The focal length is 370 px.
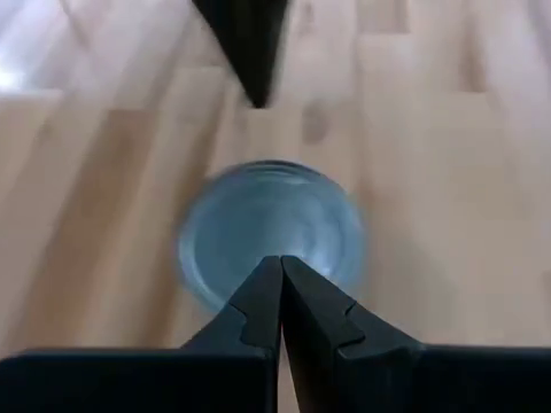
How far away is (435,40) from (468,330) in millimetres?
220

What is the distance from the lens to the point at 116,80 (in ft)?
0.93

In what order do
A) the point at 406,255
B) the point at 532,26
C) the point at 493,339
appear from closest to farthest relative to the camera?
1. the point at 493,339
2. the point at 406,255
3. the point at 532,26

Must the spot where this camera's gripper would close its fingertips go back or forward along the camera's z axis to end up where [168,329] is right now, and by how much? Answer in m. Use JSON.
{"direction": "forward", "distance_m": 0.073}

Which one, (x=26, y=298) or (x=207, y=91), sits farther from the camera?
(x=207, y=91)

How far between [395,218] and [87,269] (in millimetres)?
174

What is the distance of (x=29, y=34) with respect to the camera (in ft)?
1.05

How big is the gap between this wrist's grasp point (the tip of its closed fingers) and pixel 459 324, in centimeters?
11.7

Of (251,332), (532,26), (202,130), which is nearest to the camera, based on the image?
(251,332)

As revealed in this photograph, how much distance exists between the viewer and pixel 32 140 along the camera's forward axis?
0.829 feet

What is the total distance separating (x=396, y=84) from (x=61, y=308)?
0.26 metres

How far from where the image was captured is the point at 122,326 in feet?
0.60

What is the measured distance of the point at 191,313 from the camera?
18.7 cm

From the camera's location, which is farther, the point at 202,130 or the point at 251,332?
the point at 202,130

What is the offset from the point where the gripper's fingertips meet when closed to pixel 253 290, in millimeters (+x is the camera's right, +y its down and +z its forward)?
(-7, -2, -30)

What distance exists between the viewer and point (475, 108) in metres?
0.26

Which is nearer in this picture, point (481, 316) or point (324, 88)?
point (481, 316)

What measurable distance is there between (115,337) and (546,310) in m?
0.21

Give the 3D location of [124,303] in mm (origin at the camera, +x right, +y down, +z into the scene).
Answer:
(-80, 51, 190)

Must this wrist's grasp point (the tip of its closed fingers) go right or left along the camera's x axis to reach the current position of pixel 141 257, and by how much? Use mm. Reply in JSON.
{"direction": "left", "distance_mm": 77}

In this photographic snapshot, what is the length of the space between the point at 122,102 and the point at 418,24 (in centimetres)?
24.0

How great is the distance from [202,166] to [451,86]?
181 mm

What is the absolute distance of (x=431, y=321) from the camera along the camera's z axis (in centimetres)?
18.3

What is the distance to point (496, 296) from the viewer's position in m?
0.19

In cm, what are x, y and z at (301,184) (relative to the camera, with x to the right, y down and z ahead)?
(1.1, -1.0, 17.1)

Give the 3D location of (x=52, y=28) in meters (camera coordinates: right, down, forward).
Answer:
(-0.204, -0.163, 0.325)

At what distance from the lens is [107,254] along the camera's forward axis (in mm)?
205
